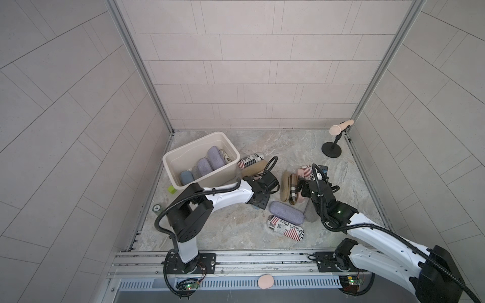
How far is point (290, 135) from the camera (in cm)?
120.0
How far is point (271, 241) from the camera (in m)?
0.80
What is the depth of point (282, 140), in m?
1.18
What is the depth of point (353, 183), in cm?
97.3
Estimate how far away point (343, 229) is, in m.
0.58
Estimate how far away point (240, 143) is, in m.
1.16
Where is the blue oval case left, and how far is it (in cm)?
(186, 176), 96.1 cm
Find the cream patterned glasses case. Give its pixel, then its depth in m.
(226, 158), 0.991 m
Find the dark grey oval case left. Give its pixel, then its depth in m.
(196, 173), 0.975 m
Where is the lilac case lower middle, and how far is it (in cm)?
(205, 167), 94.4 cm
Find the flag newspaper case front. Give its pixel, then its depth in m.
(293, 232), 0.792 m
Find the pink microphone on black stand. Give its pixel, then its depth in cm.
(333, 150), 110.2 cm
